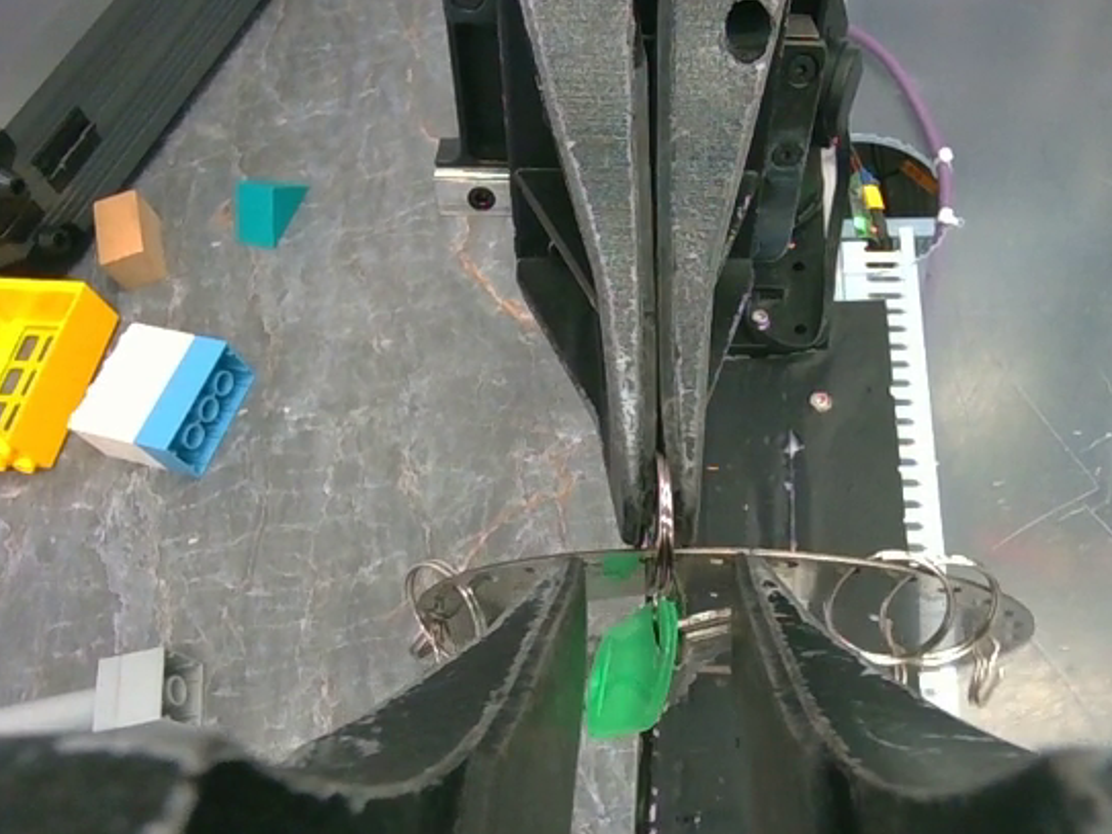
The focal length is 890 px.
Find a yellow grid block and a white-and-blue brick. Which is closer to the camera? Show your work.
Yellow grid block: at (23, 345), depth ≈ 49.1 cm
White-and-blue brick: at (156, 412), depth ≈ 42.9 cm
Comparison: 42.9 < 49.1
Closer: white-and-blue brick
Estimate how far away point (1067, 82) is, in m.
0.521
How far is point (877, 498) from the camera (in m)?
0.413
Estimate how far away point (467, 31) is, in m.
0.172
